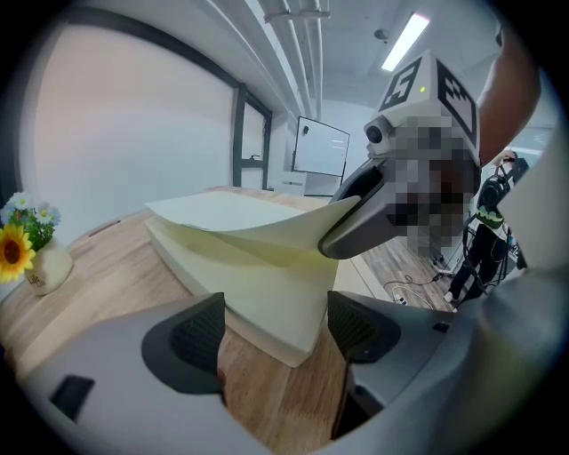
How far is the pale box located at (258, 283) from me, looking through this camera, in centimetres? The depth is 10.1 centimetres.
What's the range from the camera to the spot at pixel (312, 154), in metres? The spot at pixel (312, 154) sits about 2.064 metres away.
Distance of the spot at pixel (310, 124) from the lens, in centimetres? It's roughly 180.8 centimetres from the lens.
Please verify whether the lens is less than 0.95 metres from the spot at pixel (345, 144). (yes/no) No
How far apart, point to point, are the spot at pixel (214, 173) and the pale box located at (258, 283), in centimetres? I'd say 134.2 centimetres.
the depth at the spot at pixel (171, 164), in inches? It's roughly 27.1 inches from the lens.
